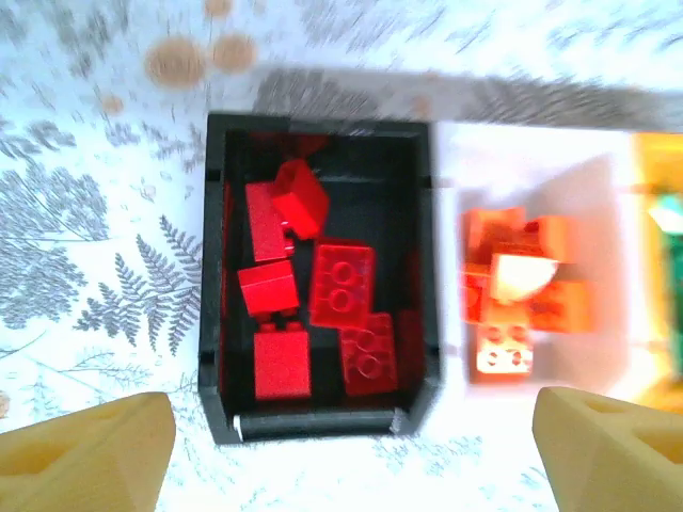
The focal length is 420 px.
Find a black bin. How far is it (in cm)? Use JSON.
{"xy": [374, 171], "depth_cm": 27.9}
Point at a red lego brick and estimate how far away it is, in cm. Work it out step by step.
Location: (300, 197)
Opposite edges: (280, 168), (321, 230)
Span in the image = sqrt((321 - 280)^2 + (230 - 168)^2) = 74 px
Actual span: about 4.5 cm
Distance = focal length * actual span / span in the image = 420 * 4.5 / 74 = 25.5 cm
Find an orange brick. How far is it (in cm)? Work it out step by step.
Location: (560, 309)
Opposite edges: (558, 281), (561, 331)
Span in the image = sqrt((561 - 558)^2 + (331 - 281)^2) = 50 px
Actual span: about 3.2 cm
Distance = focal length * actual span / span in the image = 420 * 3.2 / 50 = 26.9 cm
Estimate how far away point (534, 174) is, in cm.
28.7
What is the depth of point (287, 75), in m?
0.302
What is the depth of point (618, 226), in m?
0.241
